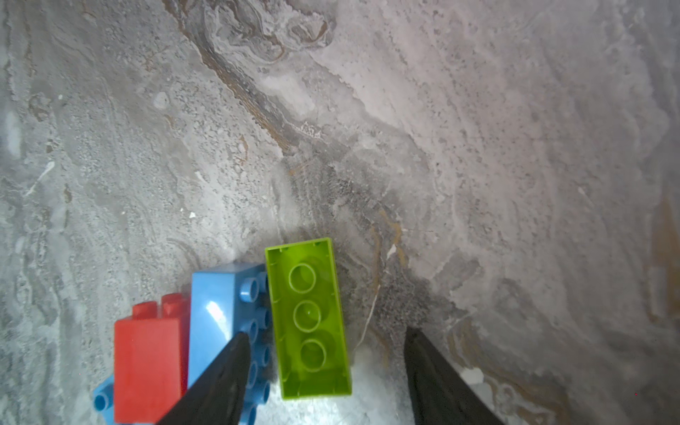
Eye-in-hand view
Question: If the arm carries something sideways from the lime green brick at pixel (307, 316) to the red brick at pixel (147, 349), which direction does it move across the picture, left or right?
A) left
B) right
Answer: A)

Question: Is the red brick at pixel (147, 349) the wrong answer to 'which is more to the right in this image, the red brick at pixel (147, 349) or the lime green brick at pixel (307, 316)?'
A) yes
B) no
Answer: A)

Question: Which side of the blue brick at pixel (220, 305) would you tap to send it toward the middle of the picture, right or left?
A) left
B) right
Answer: A)

